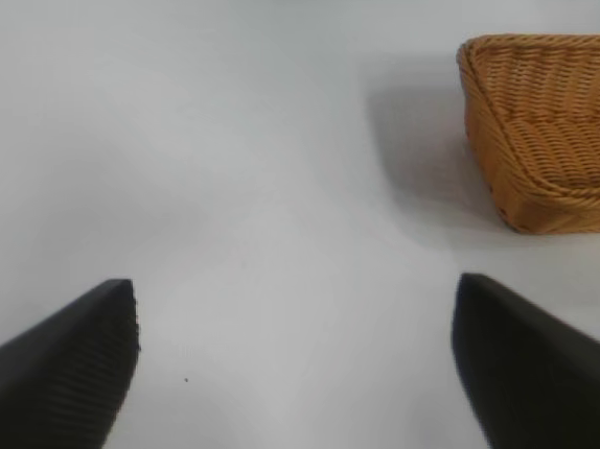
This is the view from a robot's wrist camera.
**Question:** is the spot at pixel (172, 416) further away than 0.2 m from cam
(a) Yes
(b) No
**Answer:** a

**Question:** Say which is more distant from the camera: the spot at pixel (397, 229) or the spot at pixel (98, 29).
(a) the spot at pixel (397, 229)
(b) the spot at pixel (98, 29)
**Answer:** b

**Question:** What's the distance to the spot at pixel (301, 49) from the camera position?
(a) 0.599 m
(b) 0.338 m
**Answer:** a

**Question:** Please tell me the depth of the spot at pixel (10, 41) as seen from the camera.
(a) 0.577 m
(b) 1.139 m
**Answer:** a

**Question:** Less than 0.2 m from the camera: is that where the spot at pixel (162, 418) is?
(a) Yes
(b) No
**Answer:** b

